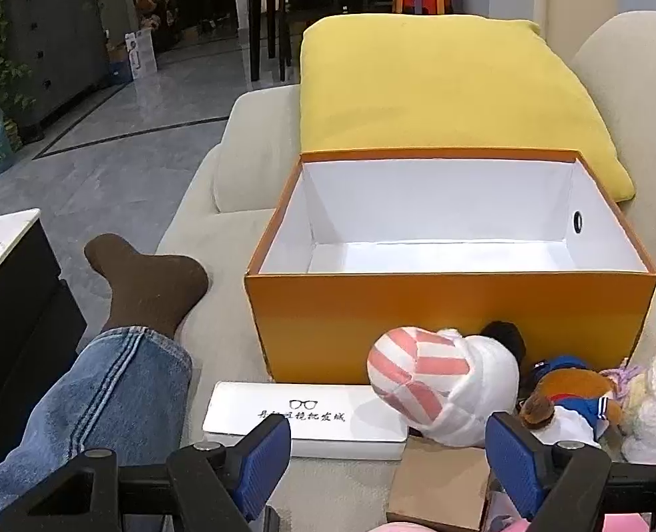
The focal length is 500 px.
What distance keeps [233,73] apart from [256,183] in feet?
8.90

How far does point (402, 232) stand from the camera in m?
0.54

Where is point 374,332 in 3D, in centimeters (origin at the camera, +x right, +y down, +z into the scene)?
(3.3, 4.8, 35.9)

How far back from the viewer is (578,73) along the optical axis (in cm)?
75.7

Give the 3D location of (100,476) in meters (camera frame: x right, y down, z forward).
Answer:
(-0.044, 0.038, 0.081)

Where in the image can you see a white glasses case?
(308, 417)

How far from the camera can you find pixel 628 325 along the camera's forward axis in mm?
328

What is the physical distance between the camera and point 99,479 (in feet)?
0.26

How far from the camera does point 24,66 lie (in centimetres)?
241.3

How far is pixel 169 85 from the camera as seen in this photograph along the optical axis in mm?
3150

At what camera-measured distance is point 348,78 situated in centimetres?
64.6

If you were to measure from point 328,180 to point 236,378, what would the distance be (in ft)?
0.72

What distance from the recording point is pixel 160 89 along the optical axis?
121.61 inches

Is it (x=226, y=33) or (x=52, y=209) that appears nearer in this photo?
(x=52, y=209)

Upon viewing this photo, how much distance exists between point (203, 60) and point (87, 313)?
3053 millimetres

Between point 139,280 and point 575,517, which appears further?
point 139,280

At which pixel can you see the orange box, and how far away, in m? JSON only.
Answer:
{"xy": [455, 321], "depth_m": 0.338}

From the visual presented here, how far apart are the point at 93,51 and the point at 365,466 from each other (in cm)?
371.3

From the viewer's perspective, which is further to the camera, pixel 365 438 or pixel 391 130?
pixel 391 130

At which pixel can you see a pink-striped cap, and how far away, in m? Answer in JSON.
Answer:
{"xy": [442, 387], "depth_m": 0.288}

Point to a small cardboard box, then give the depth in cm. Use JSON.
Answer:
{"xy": [438, 487], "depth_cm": 28.1}
